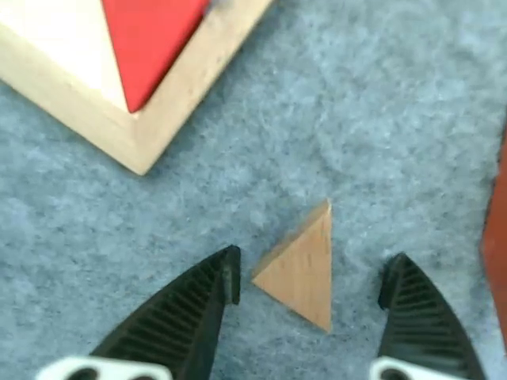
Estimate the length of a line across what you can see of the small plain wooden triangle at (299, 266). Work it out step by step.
Actual span ≈ 2.4 cm
Edges: (256, 266), (331, 266)
Span in pixels = 331 - 256 = 75 px
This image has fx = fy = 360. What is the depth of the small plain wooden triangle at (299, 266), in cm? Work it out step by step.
Distance = focal length · actual span / span in pixels = 360 · 2.4 / 75 = 11.5 cm
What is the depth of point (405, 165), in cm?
10.3
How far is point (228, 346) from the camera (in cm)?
13.1
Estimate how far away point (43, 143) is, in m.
0.103
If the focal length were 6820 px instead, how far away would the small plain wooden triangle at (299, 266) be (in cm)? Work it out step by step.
Distance = focal length · actual span / span in pixels = 6820 · 2.4 / 75 = 218.2 cm
